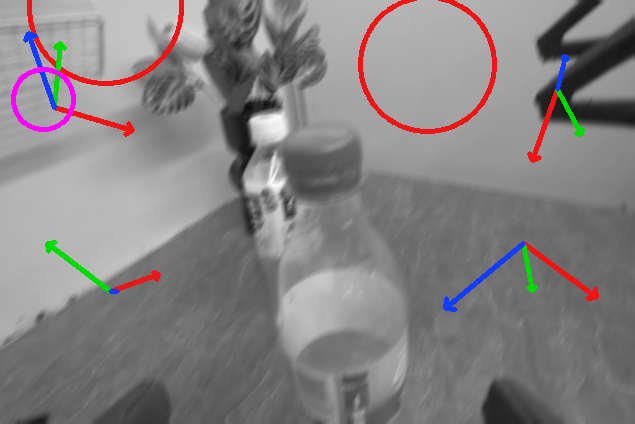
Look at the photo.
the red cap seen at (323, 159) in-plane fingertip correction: Right: 1 mm, then up: 50 mm
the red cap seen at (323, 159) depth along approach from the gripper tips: 46 mm
